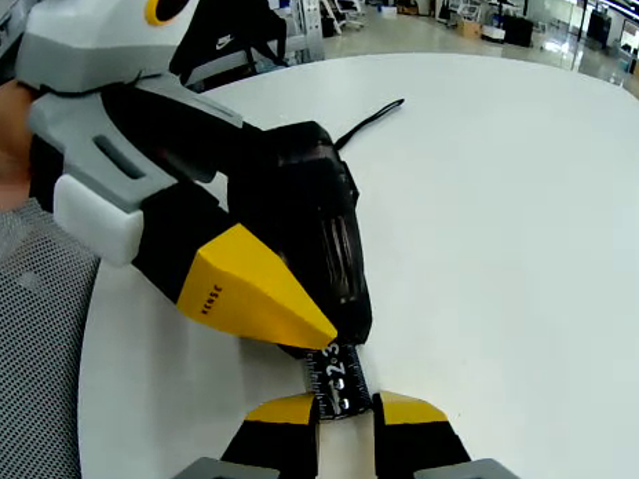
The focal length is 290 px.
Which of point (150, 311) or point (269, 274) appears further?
point (150, 311)

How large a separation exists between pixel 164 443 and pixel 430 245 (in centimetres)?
19.2

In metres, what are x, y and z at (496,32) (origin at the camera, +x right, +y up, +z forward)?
(2.282, 2.843, 2.619)

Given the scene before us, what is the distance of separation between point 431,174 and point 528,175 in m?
0.092

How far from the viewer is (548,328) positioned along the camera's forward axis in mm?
121

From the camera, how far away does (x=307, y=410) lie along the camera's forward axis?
0.085 m

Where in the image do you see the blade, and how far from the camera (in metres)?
[339, 380], 0.111 metres

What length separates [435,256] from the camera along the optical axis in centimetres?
16.2

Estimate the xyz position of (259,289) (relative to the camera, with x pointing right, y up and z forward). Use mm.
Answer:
(-17, -14, 81)

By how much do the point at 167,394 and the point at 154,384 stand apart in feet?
0.037

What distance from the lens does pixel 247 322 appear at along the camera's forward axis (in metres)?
0.086

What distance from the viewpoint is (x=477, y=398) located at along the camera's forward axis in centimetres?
10.9

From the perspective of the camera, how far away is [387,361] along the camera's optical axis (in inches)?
5.07

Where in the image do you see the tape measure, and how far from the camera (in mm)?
[316, 229], 94 mm

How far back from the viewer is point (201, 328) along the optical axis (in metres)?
0.153

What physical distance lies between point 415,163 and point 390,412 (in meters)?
0.187

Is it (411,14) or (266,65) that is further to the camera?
(411,14)

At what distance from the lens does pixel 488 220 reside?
17.4 centimetres

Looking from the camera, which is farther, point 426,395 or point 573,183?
point 573,183
